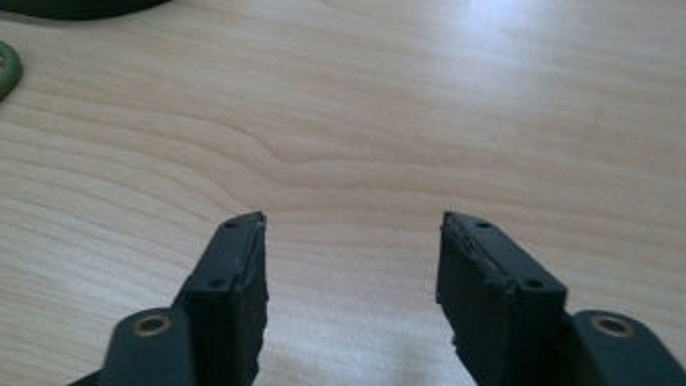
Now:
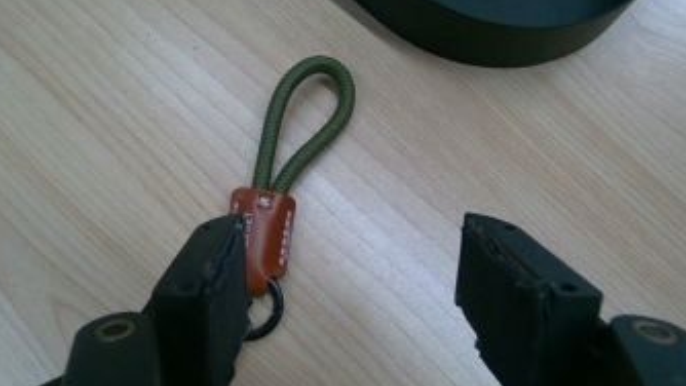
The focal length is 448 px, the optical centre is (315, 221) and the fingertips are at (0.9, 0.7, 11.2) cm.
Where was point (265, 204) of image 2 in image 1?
out of view
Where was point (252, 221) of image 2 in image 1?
out of view
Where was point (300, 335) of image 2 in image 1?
out of view
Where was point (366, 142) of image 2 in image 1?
[37, 87]
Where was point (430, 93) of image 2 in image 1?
[91, 41]
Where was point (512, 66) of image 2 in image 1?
[158, 4]
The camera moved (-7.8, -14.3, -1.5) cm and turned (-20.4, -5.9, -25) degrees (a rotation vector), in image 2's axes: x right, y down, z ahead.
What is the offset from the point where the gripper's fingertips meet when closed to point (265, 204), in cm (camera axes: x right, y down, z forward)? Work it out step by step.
In image 1: out of view, so can't triangulate
Estimated depth: about 17.2 cm
Right of the camera = (x - centre x) * depth / focal length = (265 - 315) * 17.2 / 448 = -1.9 cm
Down from the camera = (y - centre y) * depth / focal length = (204 - 221) * 17.2 / 448 = -0.7 cm
From the fingertips = (right, down, depth) - fingertips = (-1.9, -0.7, 17.2) - (0.9, 0.7, 11.2) = (-2.8, -1.4, 6.0) cm
Between the fingers? no
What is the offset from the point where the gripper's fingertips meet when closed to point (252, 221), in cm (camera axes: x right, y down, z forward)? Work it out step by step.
In image 1: out of view, so can't triangulate
Estimated depth: about 17.0 cm
Right of the camera = (x - centre x) * depth / focal length = (252 - 315) * 17.0 / 448 = -2.4 cm
Down from the camera = (y - centre y) * depth / focal length = (221 - 221) * 17.0 / 448 = 0.0 cm
From the fingertips = (right, down, depth) - fingertips = (-2.4, 0.0, 17.0) - (0.9, 0.7, 11.2) = (-3.3, -0.7, 5.8) cm
Between the fingers? no
